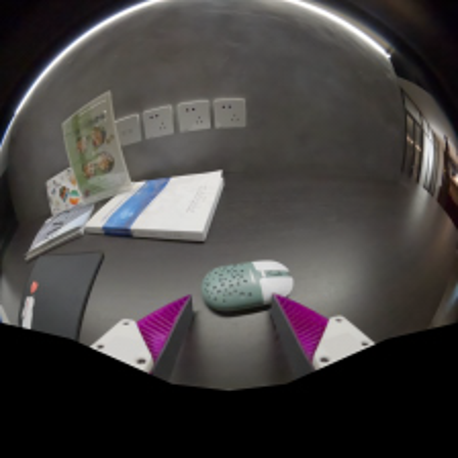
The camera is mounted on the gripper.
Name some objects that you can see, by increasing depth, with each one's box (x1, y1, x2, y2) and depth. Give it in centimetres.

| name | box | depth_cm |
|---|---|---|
| green and white computer mouse | [202, 260, 294, 313] | 18.3 |
| white book | [86, 170, 223, 241] | 33.8 |
| white wall socket | [117, 114, 141, 145] | 40.9 |
| white wall socket | [143, 106, 174, 139] | 41.1 |
| white wall socket | [178, 100, 211, 133] | 41.9 |
| white wall socket | [213, 98, 247, 129] | 42.6 |

